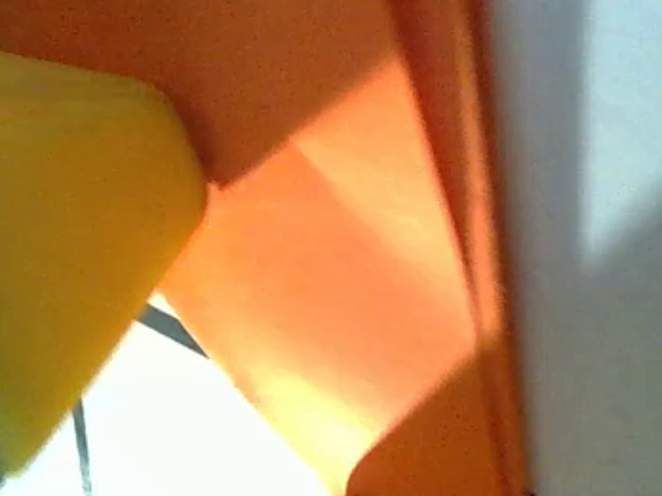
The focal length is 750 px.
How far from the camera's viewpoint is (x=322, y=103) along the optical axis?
0.07 metres

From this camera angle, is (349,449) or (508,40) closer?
(508,40)

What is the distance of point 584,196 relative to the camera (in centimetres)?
6.2

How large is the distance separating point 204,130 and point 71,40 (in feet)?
0.09

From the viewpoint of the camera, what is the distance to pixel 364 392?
3.24 inches

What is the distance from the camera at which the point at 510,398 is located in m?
0.07

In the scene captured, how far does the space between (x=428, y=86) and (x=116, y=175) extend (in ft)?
0.11

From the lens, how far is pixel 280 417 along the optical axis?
93 mm

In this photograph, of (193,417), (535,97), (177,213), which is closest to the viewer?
(535,97)

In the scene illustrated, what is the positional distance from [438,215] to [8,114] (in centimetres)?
4.3

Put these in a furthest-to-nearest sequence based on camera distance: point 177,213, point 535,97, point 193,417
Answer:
point 193,417 → point 177,213 → point 535,97

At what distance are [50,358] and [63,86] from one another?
3.2 cm

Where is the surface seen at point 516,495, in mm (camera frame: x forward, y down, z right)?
(73, 24, 18)

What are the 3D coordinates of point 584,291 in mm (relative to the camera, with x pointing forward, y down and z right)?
(64, 4, 21)

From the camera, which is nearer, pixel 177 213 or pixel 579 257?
pixel 579 257

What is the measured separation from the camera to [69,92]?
0.08m

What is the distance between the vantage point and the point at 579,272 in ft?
0.21

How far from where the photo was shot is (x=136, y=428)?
0.400ft

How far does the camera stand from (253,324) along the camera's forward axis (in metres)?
0.09

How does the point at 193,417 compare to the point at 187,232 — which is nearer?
the point at 187,232

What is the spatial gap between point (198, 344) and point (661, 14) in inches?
2.74

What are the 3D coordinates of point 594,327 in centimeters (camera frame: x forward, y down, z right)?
(6.4, 0.7, 2.2)

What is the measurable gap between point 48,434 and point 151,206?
1.03 inches
